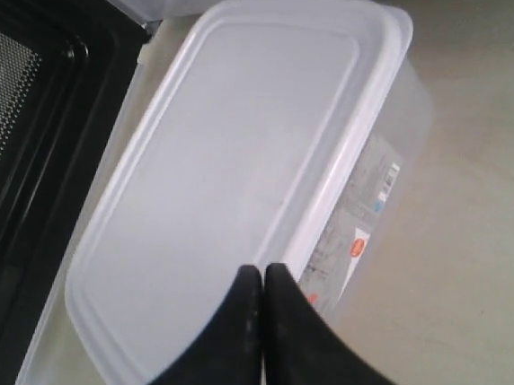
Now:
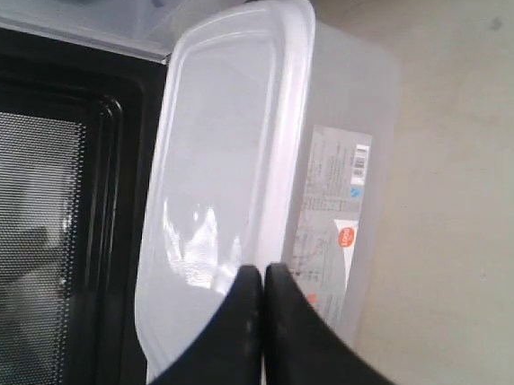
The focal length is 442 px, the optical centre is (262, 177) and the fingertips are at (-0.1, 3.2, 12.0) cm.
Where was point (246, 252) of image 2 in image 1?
[273, 234]
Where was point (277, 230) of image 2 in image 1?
[320, 219]
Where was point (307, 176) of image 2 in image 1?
[354, 176]
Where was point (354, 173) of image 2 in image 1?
[383, 189]
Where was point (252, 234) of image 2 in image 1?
[286, 216]
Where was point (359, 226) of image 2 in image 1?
[369, 241]
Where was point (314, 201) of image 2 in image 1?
[349, 202]
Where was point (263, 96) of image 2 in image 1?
[333, 87]
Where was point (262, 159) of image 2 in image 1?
[316, 148]
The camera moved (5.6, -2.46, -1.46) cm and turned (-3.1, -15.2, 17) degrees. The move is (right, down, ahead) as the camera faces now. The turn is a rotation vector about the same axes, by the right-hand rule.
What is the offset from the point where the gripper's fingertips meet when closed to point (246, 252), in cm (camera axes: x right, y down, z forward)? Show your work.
Match in image 1: (273, 234)
Lens distortion: small
Without the rotation = (273, 234) rotated by (3.1, 15.2, -17) degrees = (406, 188)
Shift in x = 406 − 246 = 160 px
Pixels from centre = 406 − 262 = 144 px
Depth = (focal length × move right − pixels from centre × move ahead) / shift = (442 × 5.6 − 144 × (-1.46)) / 160 = (2475.2 − (-210.24)) / 160 = 2685.44 / 160 = 16.8 cm
Right of the camera = (x − centre x) × depth / focal length = (246 − 262) × 16.8 / 442 = -0.6 cm
Down from the camera = (y − centre y) × depth / focal length = (252 − 177) × 16.8 / 442 = 2.9 cm
From the fingertips = (right, down, depth) − fingertips = (-0.6, 2.9, 16.8) − (-0.1, 3.2, 12.0) = (-0.5, -0.3, 4.8) cm
Would the fingertips close on that exact spot? no
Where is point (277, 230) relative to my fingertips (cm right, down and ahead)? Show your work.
Match in image 1: (320, 219)
Lens distortion: small
Without the rotation = (320, 219) rotated by (3.1, 15.2, -17) degrees = (452, 159)
Shift in x = 452 − 277 = 175 px
Pixels from centre = 452 − 262 = 190 px
Depth = (focal length × move right − pixels from centre × move ahead) / shift = (442 × 5.6 − 190 × (-1.46)) / 175 = (2475.2 − (-277.4)) / 175 = 2752.6 / 175 = 15.7 cm
Right of the camera = (x − centre x) × depth / focal length = (277 − 262) × 15.7 / 442 = 0.5 cm
Down from the camera = (y − centre y) × depth / focal length = (230 − 177) × 15.7 / 442 = 1.9 cm
From the fingertips = (right, down, depth) − fingertips = (0.5, 1.9, 15.7) − (-0.1, 3.2, 12.0) = (0.6, -1.3, 3.7) cm
Would the fingertips close on that exact spot? no
